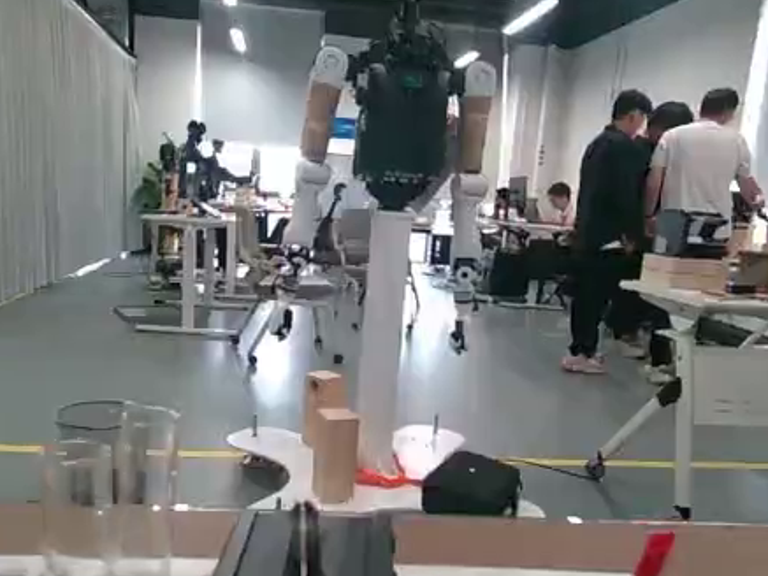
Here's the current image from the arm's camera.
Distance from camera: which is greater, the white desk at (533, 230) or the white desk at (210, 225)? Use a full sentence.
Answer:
Comparing the white desk at (210, 225) and the white desk at (533, 230), the more distant object is the white desk at (533, 230).
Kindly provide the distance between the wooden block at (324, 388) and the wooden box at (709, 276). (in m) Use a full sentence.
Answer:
The Euclidean distance from the wooden block at (324, 388) to the wooden box at (709, 276) measures 1.284 meters.
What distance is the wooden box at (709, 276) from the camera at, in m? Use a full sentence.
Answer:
The wooden box at (709, 276) sits 2.167 meters from the camera.
